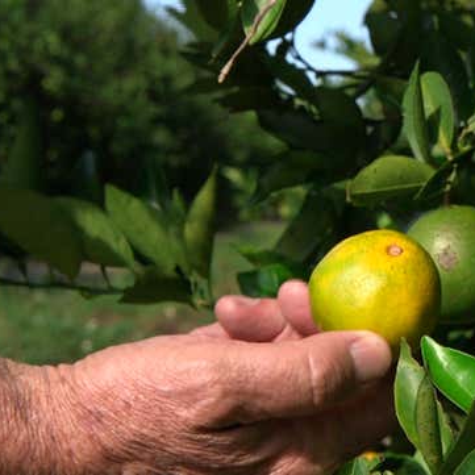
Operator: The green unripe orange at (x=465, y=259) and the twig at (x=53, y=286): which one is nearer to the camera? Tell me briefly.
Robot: the green unripe orange
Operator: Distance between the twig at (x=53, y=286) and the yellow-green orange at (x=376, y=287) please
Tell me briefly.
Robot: Somewhere around 10.8 inches.
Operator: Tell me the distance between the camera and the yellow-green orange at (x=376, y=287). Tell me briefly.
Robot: 29.7 inches, roughly.
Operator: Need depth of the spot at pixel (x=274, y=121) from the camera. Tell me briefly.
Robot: The spot at pixel (x=274, y=121) sits about 35.4 inches away.
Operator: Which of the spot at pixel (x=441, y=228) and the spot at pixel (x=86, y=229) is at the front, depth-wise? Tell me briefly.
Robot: The spot at pixel (x=441, y=228).
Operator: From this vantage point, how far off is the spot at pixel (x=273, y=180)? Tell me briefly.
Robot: That's 36.5 inches.
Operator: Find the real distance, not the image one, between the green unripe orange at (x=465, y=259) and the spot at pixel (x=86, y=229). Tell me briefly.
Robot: ~10.6 inches
